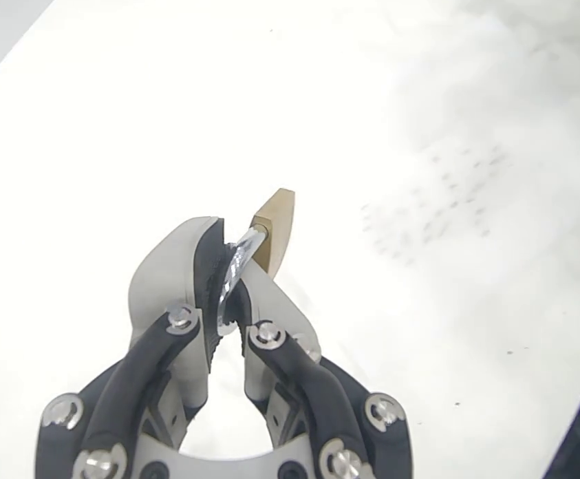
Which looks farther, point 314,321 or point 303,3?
point 303,3

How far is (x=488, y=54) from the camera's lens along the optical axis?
33.0 cm

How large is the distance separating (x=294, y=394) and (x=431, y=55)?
0.340 m

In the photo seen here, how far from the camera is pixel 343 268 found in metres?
0.278

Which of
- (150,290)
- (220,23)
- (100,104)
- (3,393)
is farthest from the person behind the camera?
(220,23)

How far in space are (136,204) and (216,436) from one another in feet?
0.653

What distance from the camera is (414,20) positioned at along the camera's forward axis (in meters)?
0.326

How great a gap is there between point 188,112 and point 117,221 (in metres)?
0.114

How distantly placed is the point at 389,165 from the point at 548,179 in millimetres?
145

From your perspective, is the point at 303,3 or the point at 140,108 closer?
the point at 140,108

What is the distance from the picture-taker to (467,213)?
30.1 centimetres

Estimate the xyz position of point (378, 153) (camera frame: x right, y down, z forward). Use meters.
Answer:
(0.075, -0.073, 0.298)

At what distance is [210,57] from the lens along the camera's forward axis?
0.965ft

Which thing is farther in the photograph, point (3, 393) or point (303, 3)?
point (303, 3)

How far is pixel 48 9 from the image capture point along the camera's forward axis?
0.922 ft

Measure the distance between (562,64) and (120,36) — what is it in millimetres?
423

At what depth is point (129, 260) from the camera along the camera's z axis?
0.254 metres

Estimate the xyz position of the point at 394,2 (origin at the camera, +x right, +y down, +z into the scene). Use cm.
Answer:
(9.9, -22.4, 32.7)

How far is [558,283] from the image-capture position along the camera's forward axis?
12.10 inches

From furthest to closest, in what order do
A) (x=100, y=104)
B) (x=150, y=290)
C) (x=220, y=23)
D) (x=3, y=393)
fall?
1. (x=220, y=23)
2. (x=100, y=104)
3. (x=3, y=393)
4. (x=150, y=290)

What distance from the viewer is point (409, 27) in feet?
1.063

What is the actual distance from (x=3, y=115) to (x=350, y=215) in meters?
0.326

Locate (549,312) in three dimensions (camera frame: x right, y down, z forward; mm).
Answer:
(218, 61, 303)
